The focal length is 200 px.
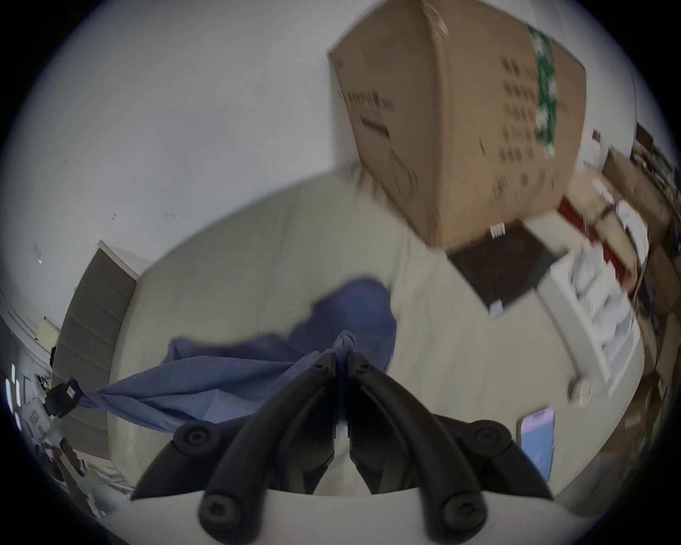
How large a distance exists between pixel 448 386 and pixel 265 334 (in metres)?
0.346

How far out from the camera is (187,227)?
2.637 feet

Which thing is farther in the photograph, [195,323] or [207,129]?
[207,129]

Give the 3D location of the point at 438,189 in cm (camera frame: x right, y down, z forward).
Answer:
(16.0, -13.6, 28.7)

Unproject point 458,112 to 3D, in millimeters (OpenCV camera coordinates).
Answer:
(156, -213, 181)

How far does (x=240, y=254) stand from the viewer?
57.8cm

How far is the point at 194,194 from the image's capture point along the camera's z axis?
70.5cm

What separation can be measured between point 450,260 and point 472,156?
8.21 inches

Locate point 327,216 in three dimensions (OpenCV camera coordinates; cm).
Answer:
(-3.9, -16.3, 56.8)

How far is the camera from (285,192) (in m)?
0.760

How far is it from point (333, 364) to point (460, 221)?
1.222 ft

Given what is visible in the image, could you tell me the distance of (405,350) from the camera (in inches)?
11.64

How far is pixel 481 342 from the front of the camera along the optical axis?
0.864 ft

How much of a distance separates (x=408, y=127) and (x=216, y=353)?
598 mm

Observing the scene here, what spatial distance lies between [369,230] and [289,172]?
50.7cm

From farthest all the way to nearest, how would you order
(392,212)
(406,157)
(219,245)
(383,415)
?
(219,245) > (392,212) > (406,157) > (383,415)

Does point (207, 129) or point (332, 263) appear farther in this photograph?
point (207, 129)

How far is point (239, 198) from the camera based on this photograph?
2.583 ft

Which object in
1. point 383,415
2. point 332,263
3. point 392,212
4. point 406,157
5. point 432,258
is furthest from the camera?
point 392,212

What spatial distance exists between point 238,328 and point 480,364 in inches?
18.83

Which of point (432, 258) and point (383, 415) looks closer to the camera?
point (383, 415)

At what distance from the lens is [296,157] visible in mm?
722

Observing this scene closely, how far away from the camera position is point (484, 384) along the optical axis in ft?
0.733
